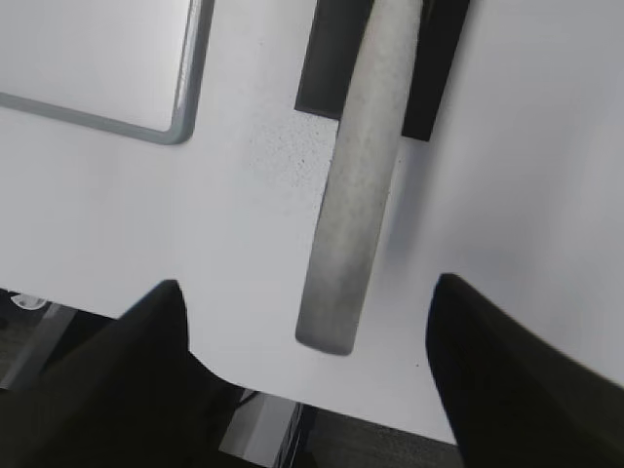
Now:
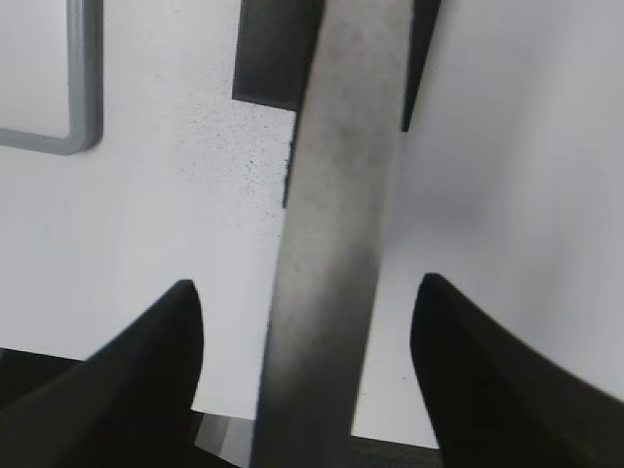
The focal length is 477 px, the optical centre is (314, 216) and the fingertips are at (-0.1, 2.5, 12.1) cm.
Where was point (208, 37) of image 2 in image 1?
[281, 62]
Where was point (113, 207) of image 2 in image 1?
[191, 191]
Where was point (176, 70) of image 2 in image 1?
[255, 86]
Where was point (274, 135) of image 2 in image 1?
[323, 140]
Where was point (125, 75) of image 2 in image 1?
[217, 88]
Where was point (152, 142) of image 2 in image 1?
[229, 140]
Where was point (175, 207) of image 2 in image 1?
[240, 194]
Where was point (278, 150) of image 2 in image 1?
[324, 152]
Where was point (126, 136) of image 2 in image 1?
[210, 135]
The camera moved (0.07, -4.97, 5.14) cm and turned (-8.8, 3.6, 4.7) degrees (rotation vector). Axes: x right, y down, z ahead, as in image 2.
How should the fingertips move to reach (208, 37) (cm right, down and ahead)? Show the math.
In image 1: (281, 62)
Lens distortion: small
Without the rotation = (281, 62) rotated by (8.8, -3.6, -4.7) degrees = (231, -20)
Shift in y = -20 - 37 = -57 px
Pixels from centre = -20 - 216 = -236 px
Depth = (focal length * move down - pixels from centre * move ahead) / shift = (477 * (-4.97) - (-236) * 5.14) / (-57) = (-2370.69 - (-1213.04)) / (-57) = -1157.65 / (-57) = 20.3 cm
Right of the camera = (x - centre x) * depth / focal length = (208 - 314) * 20.3 / 477 = -4.5 cm
Down from the camera = (y - centre y) * depth / focal length = (37 - 216) * 20.3 / 477 = -7.6 cm
From the fingertips = (right, down, depth) - fingertips = (-4.5, -7.6, 20.3) - (-0.1, 2.5, 12.1) = (-4.4, -10.1, 8.2) cm
Between the fingers? no
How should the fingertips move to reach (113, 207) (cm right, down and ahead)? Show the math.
In image 1: (191, 191)
Lens distortion: small
Without the rotation = (191, 191) rotated by (8.8, -3.6, -4.7) degrees = (151, 127)
Shift in y = 127 - 207 = -80 px
Pixels from centre = 127 - 216 = -89 px
Depth = (focal length * move down - pixels from centre * move ahead) / shift = (477 * (-4.97) - (-89) * 5.14) / (-80) = (-2370.69 - (-457.46)) / (-80) = -1913.23 / (-80) = 23.9 cm
Right of the camera = (x - centre x) * depth / focal length = (113 - 314) * 23.9 / 477 = -10.1 cm
Down from the camera = (y - centre y) * depth / focal length = (207 - 216) * 23.9 / 477 = -0.5 cm
From the fingertips = (right, down, depth) - fingertips = (-10.1, -0.5, 23.9) - (-0.1, 2.5, 12.1) = (-10.0, -3.0, 11.8) cm
Between the fingers? no
